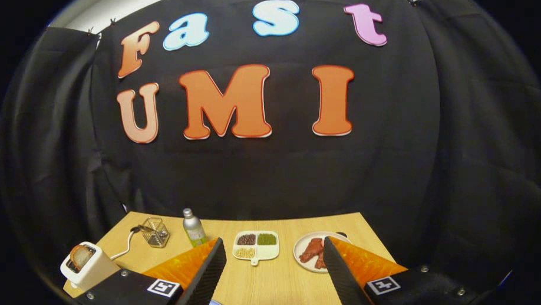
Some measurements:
Prompt: farther from camera: the spot at 367,242 or the spot at 409,163?
Response: The spot at 409,163.

Prompt: Give me the depth of the spot at 264,113. [m] Round it.
Response: 0.69 m.

Prompt: The spot at 201,24 is it farther from camera than the spot at 144,98?
Response: Nope.

Prompt: The spot at 337,140 — depth (m)? Round it.
Response: 0.69 m.

Prompt: Looking at this photo, what's the depth of the spot at 323,39 (m)? Round it.
Response: 0.59 m.

Prompt: what's the real distance the spot at 144,98 to the spot at 409,163
[m] Round it.
Response: 1.24 m.

